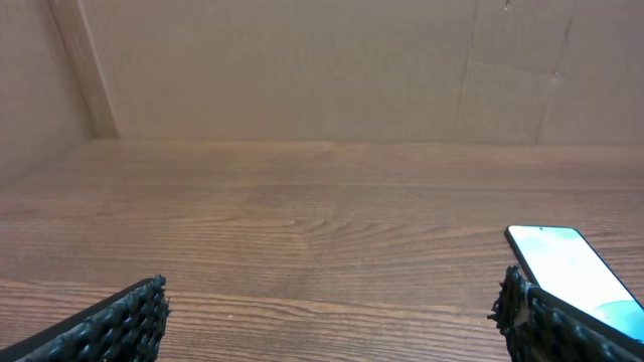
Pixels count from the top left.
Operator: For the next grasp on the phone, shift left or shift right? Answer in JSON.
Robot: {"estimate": "right"}
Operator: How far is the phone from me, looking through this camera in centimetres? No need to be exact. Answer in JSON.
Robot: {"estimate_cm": 32}
